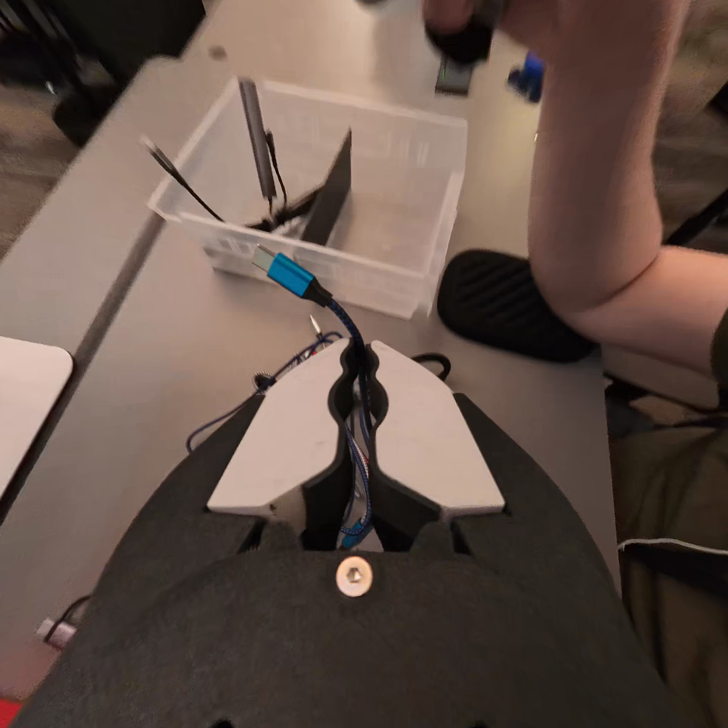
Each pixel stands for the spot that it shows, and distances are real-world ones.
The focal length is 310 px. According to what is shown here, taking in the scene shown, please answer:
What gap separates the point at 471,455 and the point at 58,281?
529mm

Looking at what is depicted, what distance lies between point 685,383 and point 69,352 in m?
0.83

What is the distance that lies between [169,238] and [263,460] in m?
0.45

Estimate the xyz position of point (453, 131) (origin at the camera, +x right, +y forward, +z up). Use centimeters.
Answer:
(10.3, 35.0, 26.7)

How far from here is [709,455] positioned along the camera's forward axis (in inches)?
11.41

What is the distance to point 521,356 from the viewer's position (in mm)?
357

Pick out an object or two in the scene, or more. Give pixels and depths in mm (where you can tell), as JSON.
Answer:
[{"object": "blue braided cable", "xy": [349, 323]}, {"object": "black divider", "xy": [331, 193], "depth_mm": 367}, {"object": "clear plastic bin", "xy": [433, 189]}, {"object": "slim grey hub", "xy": [256, 138], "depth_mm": 375}]

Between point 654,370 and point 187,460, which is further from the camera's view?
point 654,370

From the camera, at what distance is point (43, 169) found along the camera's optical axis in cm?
142.2

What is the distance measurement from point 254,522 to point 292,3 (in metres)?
1.02

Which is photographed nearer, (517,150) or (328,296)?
(328,296)

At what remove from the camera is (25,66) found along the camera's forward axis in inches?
58.81

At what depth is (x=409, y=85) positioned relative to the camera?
571mm

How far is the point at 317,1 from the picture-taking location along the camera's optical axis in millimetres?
670

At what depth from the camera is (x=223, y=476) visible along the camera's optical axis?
70 mm

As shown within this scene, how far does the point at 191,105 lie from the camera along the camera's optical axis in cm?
50.4

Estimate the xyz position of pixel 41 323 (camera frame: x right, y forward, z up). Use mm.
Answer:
(-384, 364, 49)

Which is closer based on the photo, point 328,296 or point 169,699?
point 169,699
